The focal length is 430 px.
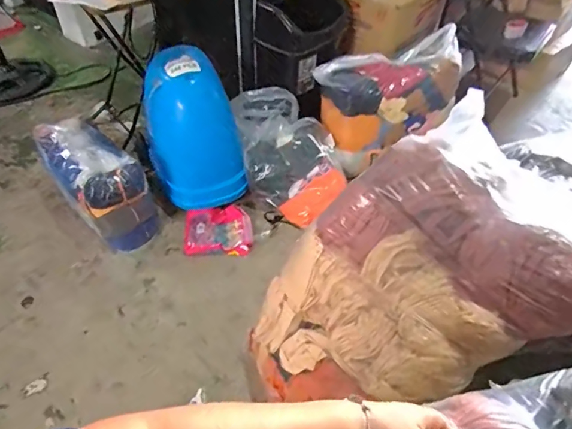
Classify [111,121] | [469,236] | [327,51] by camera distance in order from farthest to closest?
[111,121]
[327,51]
[469,236]

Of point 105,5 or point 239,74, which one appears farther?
point 239,74

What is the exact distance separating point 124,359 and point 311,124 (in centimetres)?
119.3

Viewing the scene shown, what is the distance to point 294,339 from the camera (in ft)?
3.678

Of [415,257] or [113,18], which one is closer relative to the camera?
[415,257]

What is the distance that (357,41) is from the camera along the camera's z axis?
194.0cm

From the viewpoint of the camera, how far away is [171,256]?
1.735 m

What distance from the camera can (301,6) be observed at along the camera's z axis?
76.93 inches

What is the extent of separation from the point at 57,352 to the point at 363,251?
45.56 inches

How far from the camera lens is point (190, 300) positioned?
1590mm

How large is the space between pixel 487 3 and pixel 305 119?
4.155 feet

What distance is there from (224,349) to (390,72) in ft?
4.214

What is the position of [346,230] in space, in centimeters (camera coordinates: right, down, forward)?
(14.5, 4.0, 106.6)

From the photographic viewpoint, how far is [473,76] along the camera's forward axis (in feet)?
7.667

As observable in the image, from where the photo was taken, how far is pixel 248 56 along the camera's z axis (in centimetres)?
198.6

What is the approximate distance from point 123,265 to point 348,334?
1033 mm

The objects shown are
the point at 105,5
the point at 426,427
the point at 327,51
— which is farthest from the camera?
the point at 327,51

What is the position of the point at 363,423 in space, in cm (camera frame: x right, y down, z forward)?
(6.9, 19.0, 39.8)

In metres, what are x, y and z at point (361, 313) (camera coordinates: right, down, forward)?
(0.176, 0.233, 1.036)

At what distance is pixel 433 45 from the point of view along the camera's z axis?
1.930m

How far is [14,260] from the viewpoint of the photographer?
174.6 centimetres

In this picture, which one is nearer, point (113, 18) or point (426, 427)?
point (426, 427)

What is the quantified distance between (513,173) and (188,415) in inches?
39.52
